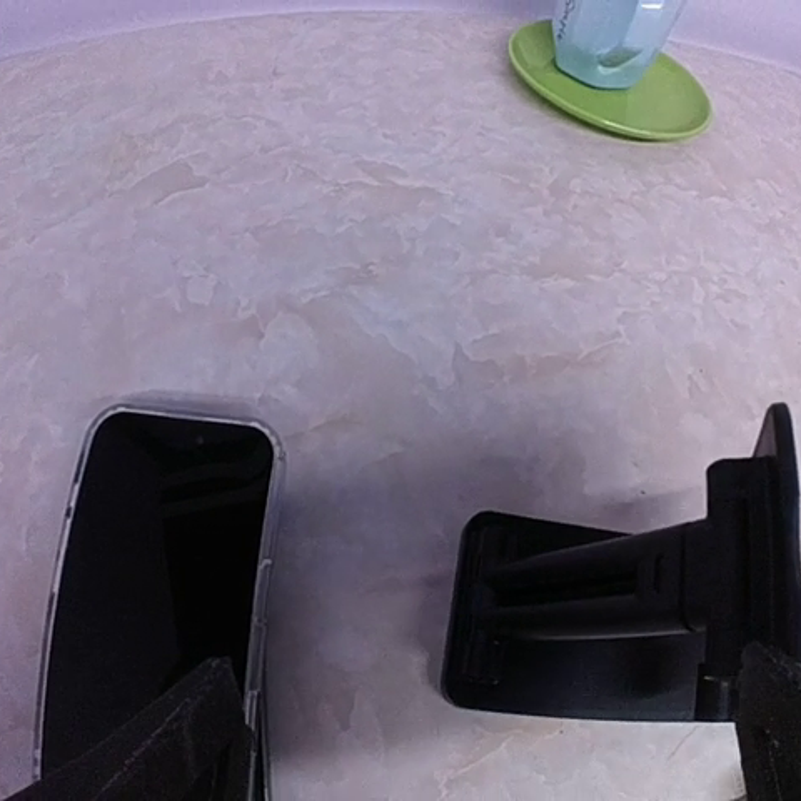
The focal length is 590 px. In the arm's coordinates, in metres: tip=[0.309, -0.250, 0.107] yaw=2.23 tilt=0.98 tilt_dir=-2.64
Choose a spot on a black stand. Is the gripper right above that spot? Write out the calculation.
Black stand: pixel (576, 621)
Where the gripper would land: (423, 696)
Error right in the image ≈ 0.033 m
Error up in the image ≈ 0.018 m
Image right, in the arm's axes = (cos(yaw), sin(yaw)) = (cos(2.23), sin(2.23)) = (-0.612, 0.790)
Image up, in the arm's axes = (-sin(yaw), cos(yaw)) = (-0.790, -0.612)
Move = error right * image right + error up * image up = 0.033 * (-0.612, 0.790) + 0.018 * (-0.790, -0.612) = (-0.034, 0.015) m
Target = tip + move = (0.309, -0.250) + (-0.034, 0.015) = (0.275, -0.235) m
Length of the move = sqrt((-0.034)^2 + 0.015^2) = 0.037 m
Lined up (within 0.02 m)? 0.037 >= 0.02, so no
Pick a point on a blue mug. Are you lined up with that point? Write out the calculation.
Blue mug: pixel (609, 40)
Where the gripper would land: (423, 696)
Error right in the image ≈ 0.095 m
Error up in the image ≈ 0.350 m
Image right, in the arm's axes = (cos(yaw), sin(yaw)) = (cos(2.23), sin(2.23)) = (-0.612, 0.790)
Image up, in the arm's axes = (-sin(yaw), cos(yaw)) = (-0.790, -0.612)
Move = error right * image right + error up * image up = 0.095 * (-0.612, 0.790) + 0.350 * (-0.790, -0.612) = (-0.335, -0.139) m
Target = tip + move = (0.309, -0.250) + (-0.335, -0.139) = (-0.026, -0.389) m
Length of the move = sqrt((-0.335)^2 + (-0.139)^2) = 0.363 m
Lined up (within 0.02 m)? 0.363 >= 0.02, so no
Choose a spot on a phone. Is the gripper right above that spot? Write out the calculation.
Phone: pixel (169, 524)
Where the gripper would land: (423, 696)
Error right in the image ≈ -0.086 m
Error up in the image ≈ 0.048 m
Image right, in the arm's axes = (cos(yaw), sin(yaw)) = (cos(2.23), sin(2.23)) = (-0.612, 0.790)
Image up, in the arm's axes = (-sin(yaw), cos(yaw)) = (-0.790, -0.612)
Move = error right * image right + error up * image up = -0.086 * (-0.612, 0.790) + 0.048 * (-0.790, -0.612) = (0.015, -0.097) m
Target = tip + move = (0.309, -0.250) + (0.015, -0.097) = (0.324, -0.347) m
Length of the move = sqrt(0.015^2 + (-0.097)^2) = 0.098 m
Lined up (within 0.02 m)? 0.098 >= 0.02, so no
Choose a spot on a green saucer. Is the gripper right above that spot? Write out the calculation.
Green saucer: pixel (666, 107)
Where the gripper would land: (423, 696)
Error right in the image ≈ 0.156 m
Error up in the image ≈ 0.357 m
Image right, in the arm's axes = (cos(yaw), sin(yaw)) = (cos(2.23), sin(2.23)) = (-0.612, 0.790)
Image up, in the arm's axes = (-sin(yaw), cos(yaw)) = (-0.790, -0.612)
Move = error right * image right + error up * image up = 0.156 * (-0.612, 0.790) + 0.357 * (-0.790, -0.612) = (-0.378, -0.095) m
Target = tip + move = (0.309, -0.250) + (-0.378, -0.095) = (-0.069, -0.345) m
Length of the move = sqrt((-0.378)^2 + (-0.095)^2) = 0.390 m
Lined up (within 0.02 m)? 0.390 >= 0.02, so no
